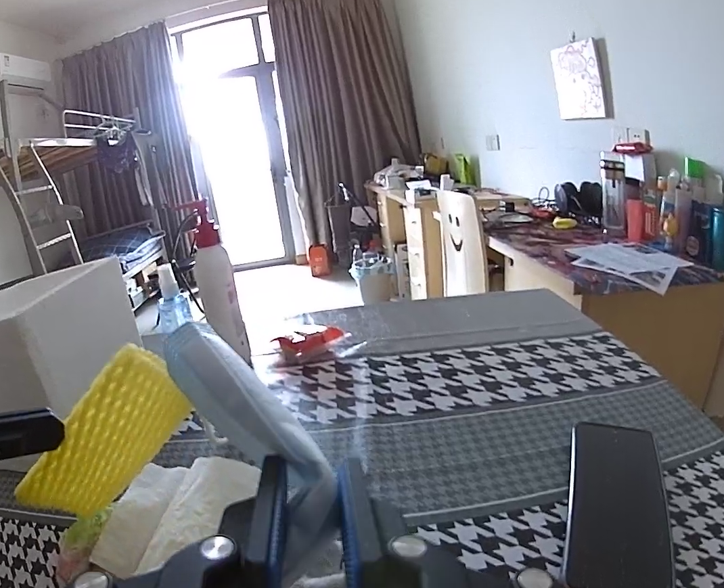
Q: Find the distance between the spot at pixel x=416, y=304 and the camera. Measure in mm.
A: 601mm
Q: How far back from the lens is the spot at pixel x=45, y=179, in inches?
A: 67.5in
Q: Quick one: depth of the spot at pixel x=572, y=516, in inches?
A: 8.1in
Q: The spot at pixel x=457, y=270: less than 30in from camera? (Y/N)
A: N
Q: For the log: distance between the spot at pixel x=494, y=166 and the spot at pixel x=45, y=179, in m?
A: 2.475m
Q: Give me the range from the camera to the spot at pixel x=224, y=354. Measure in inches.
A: 5.2in
